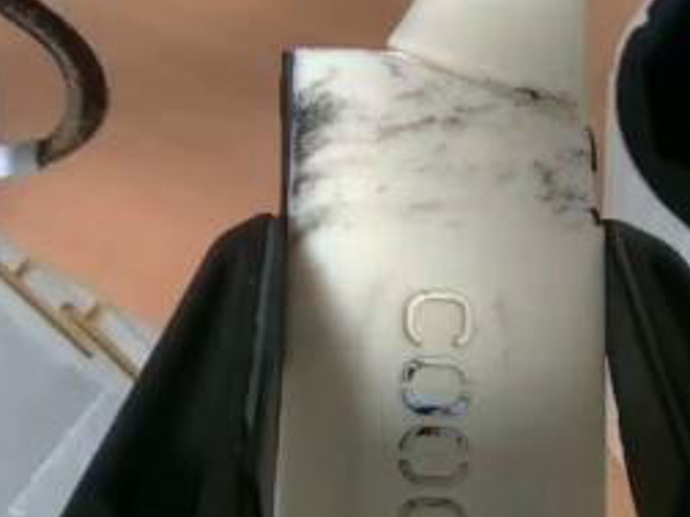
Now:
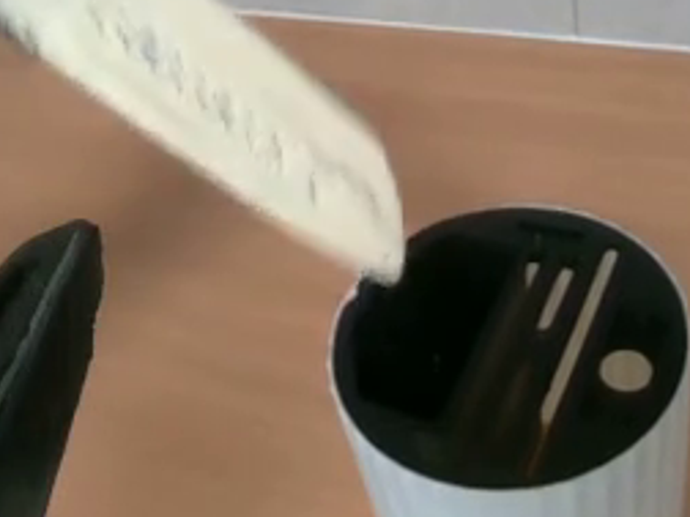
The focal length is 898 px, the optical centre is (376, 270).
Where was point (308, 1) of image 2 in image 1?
out of view
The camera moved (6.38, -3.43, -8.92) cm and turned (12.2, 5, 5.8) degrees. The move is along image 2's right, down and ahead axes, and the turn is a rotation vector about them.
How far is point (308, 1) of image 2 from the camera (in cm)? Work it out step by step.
Same point in image 1: out of view, so can't triangulate
Depth: about 92.2 cm
